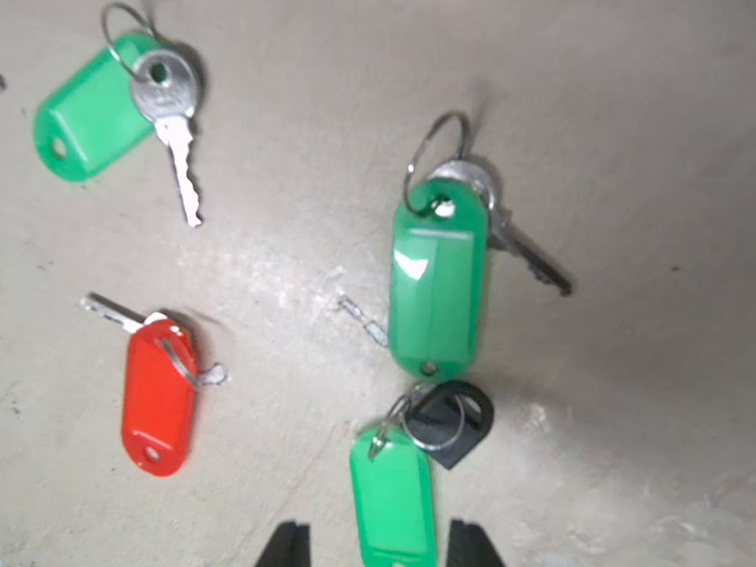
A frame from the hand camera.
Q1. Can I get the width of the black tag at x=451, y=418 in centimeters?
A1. 2.1

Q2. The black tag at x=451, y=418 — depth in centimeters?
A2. 13.5

